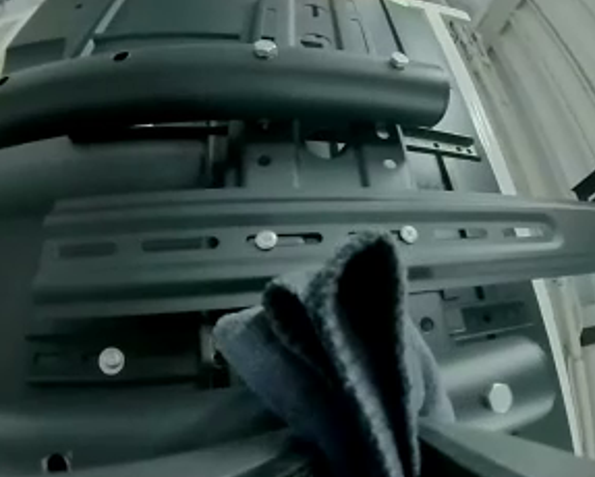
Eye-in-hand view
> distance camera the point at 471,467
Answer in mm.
Looks like 56mm.
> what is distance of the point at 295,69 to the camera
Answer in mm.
Approximately 190mm.
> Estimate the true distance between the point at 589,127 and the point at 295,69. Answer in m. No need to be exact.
My estimate is 1.76m.
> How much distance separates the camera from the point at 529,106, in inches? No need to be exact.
Its depth is about 59in.
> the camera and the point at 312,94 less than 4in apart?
No.
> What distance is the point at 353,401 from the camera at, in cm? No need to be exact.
Maybe 7cm.
